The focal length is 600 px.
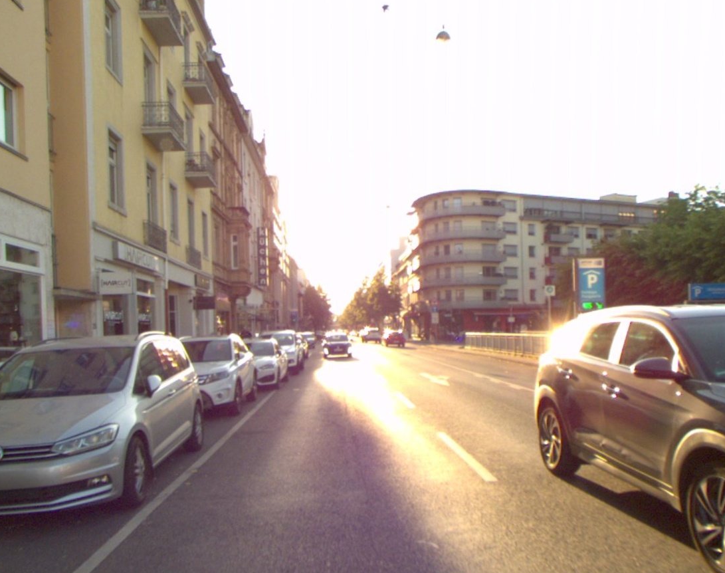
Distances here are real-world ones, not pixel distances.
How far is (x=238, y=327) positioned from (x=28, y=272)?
84.8ft

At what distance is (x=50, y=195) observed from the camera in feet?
51.0

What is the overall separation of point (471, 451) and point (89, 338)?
11422mm

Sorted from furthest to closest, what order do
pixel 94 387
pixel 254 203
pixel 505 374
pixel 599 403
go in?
pixel 254 203
pixel 505 374
pixel 94 387
pixel 599 403

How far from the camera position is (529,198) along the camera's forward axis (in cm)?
7972

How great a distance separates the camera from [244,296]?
41.5 m

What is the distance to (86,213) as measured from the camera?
1568 centimetres

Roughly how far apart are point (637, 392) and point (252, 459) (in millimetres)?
5166

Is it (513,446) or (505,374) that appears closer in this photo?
(513,446)

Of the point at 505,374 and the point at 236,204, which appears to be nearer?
the point at 505,374

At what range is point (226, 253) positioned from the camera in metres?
35.2

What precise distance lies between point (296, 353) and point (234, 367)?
10438 millimetres

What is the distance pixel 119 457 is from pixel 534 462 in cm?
428

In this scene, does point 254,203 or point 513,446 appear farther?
point 254,203

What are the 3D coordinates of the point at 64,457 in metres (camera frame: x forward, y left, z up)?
(4.65, 2.42, -1.37)

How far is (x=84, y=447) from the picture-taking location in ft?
15.7

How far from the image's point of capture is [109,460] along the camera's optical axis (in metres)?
4.87

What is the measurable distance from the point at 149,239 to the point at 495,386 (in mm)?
12353

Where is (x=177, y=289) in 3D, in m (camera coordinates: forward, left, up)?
(26.51, 8.31, -0.19)

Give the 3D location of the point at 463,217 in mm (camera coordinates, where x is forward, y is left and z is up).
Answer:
(75398, -11944, 8130)

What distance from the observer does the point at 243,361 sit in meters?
12.4

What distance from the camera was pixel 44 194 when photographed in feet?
43.8

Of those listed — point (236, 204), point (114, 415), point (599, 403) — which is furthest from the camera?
point (236, 204)
